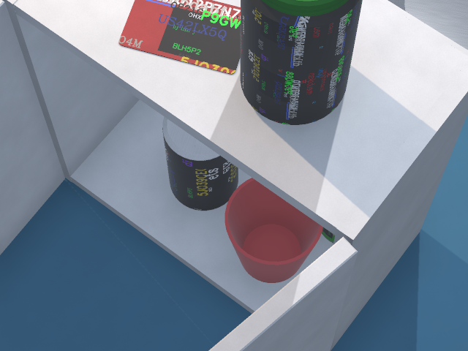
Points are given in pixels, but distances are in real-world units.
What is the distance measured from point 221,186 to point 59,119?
6.25 inches

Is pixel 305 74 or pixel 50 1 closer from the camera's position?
pixel 305 74

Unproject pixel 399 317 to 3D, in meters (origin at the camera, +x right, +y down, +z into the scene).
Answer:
(0.153, 0.132, 1.047)

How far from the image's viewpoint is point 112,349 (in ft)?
3.40

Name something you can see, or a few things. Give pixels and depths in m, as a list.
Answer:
- cup (268, 232): 1.063 m

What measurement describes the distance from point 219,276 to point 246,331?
0.34 m

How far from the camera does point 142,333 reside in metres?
1.04

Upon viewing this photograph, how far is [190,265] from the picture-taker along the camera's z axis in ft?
3.47

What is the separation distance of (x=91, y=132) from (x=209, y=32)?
30.0cm

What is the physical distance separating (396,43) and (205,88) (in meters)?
0.14

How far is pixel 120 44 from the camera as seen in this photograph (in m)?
0.80

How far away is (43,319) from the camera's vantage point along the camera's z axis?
1.05m

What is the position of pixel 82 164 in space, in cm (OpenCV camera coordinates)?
(-14.7, -1.0, 109.7)

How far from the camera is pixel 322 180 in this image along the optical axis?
2.482 ft

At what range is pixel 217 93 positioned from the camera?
2.571ft

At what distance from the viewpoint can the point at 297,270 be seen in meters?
1.05

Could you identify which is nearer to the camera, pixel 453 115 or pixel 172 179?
pixel 453 115

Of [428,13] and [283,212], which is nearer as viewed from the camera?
[283,212]
